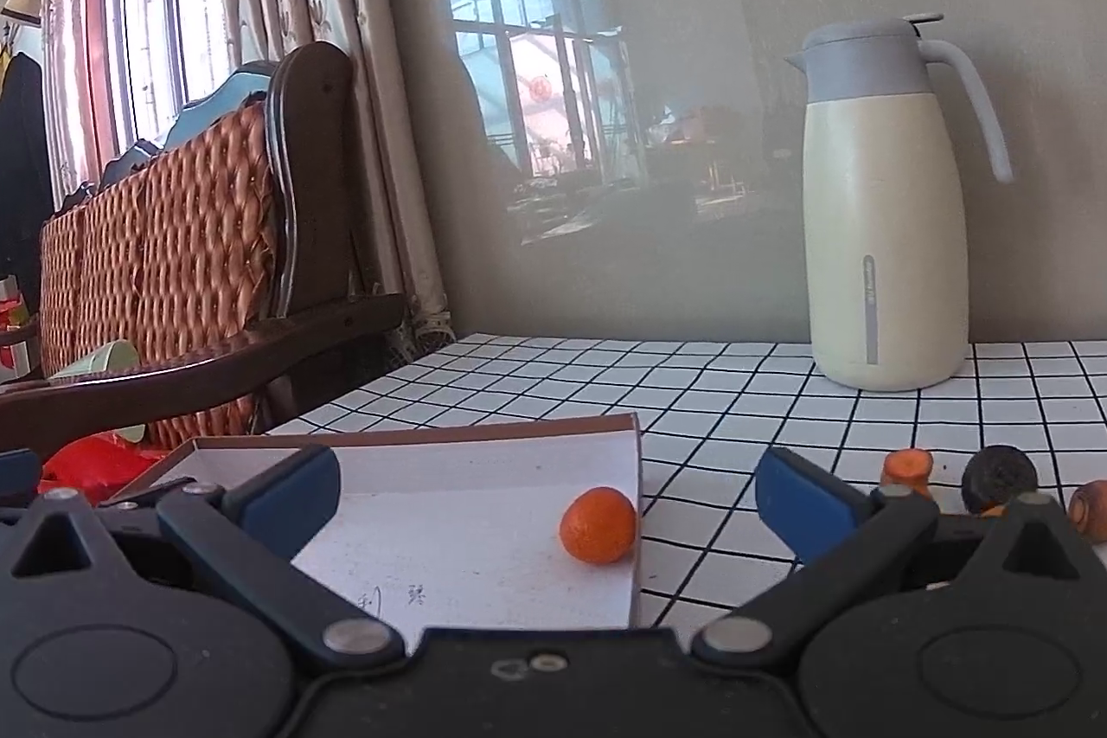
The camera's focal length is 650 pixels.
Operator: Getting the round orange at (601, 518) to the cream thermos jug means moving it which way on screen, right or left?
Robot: Right.
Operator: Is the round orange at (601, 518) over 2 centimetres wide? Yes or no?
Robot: Yes.
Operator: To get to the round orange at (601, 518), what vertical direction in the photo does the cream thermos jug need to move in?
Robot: Down.
